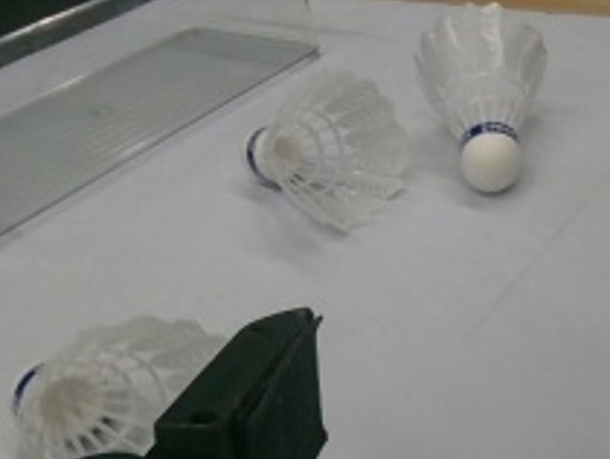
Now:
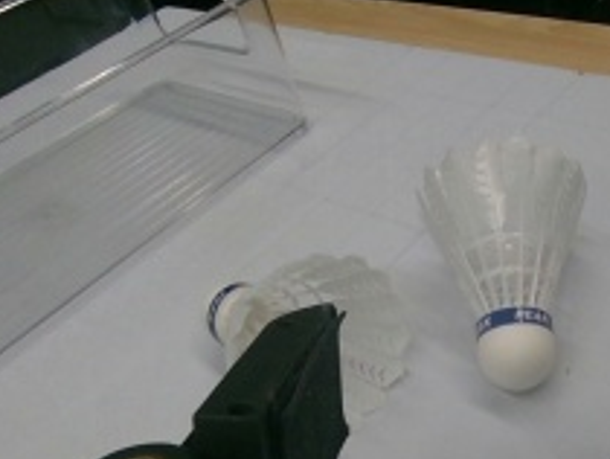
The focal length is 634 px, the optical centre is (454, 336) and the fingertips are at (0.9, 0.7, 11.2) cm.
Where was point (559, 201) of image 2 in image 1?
[524, 54]
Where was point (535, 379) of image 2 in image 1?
[506, 181]
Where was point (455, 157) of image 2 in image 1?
[444, 21]
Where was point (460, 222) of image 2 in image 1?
[448, 68]
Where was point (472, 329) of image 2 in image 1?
[456, 149]
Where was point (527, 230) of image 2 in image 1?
[499, 71]
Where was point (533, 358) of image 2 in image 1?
[504, 162]
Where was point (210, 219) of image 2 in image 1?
[239, 113]
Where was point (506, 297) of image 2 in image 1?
[483, 116]
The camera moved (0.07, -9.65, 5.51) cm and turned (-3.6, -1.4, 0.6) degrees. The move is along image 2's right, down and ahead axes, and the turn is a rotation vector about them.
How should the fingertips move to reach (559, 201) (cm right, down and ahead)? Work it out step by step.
Match in image 1: (524, 54)
Lens distortion: small
Corrected for the turn = (524, 54) rotated by (3.6, 1.4, -0.6) degrees = (539, 3)
Shift in y = 3 − 201 = -198 px
Pixels from centre = 3 − 336 = -333 px
Depth = (focal length × move down − pixels from centre × move ahead) / shift = (634 × (-9.65) − (-333) × 5.51) / (-198) = (-6118.1 − (-1834.83)) / (-198) = -4283.27 / (-198) = 21.6 cm
Right of the camera = (x − centre x) × depth / focal length = (559 − 454) × 21.6 / 634 = 3.6 cm
Down from the camera = (y − centre y) × depth / focal length = (201 − 336) × 21.6 / 634 = -4.6 cm
Offset = (right, down, depth) − fingertips = (3.6, -4.6, 21.6) − (0.9, 0.7, 11.2) = (2.7, -5.3, 10.4) cm
Would closing now pinch that exact spot? no
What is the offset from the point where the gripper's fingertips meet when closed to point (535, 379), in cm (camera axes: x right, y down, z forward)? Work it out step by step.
Match in image 1: (506, 181)
Lens distortion: small
Corrected for the turn = (506, 181) rotated by (3.6, 1.4, -0.6) degrees = (521, 137)
Shift in y = 137 − 379 = -242 px
Pixels from centre = 137 − 336 = -199 px
Depth = (focal length × move down − pixels from centre × move ahead) / shift = (634 × (-9.65) − (-199) × 5.51) / (-242) = (-6118.1 − (-1096.49)) / (-242) = -5021.61 / (-242) = 20.8 cm
Right of the camera = (x − centre x) × depth / focal length = (535 − 454) × 20.8 / 634 = 2.7 cm
Down from the camera = (y − centre y) × depth / focal length = (379 − 336) × 20.8 / 634 = 1.4 cm
Offset = (right, down, depth) − fingertips = (2.7, 1.4, 20.8) − (0.9, 0.7, 11.2) = (1.8, 0.7, 9.6) cm
Would closing now pinch that exact spot? no
